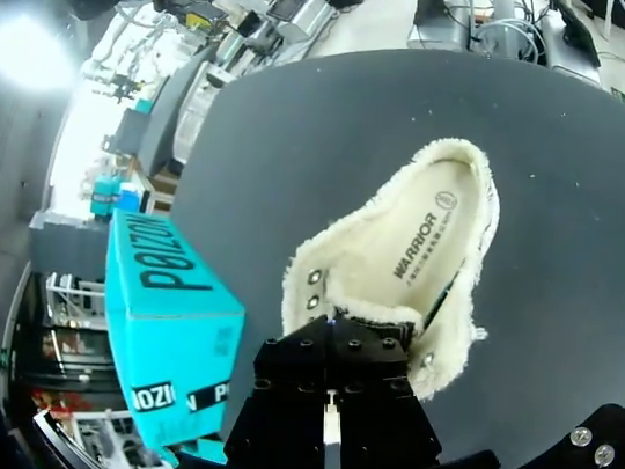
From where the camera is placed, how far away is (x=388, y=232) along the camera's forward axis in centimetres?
14.9

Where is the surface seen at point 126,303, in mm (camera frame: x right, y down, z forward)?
(-190, 70, 188)

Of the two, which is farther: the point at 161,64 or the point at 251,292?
the point at 161,64

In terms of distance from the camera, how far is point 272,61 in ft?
5.338

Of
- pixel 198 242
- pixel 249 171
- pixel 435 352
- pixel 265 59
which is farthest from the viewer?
pixel 265 59

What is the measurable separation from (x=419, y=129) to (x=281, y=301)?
22.8 centimetres

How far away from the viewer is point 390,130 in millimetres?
213

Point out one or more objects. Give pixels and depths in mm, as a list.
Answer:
- metal eyelets (313, 278): 136 mm
- insole (420, 237): 152 mm

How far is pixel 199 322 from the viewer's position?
24.6 centimetres

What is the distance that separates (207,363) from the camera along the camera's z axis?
0.266 m

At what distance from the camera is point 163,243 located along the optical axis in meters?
0.376

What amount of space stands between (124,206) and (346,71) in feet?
4.577

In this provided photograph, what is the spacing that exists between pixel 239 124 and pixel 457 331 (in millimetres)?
443

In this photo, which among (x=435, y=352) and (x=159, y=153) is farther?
(x=159, y=153)

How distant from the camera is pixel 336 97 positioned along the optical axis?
10.41 inches

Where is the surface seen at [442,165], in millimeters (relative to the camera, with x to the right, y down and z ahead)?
(87, -47, 144)

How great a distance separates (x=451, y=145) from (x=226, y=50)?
10.285 ft

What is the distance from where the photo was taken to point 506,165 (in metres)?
0.143
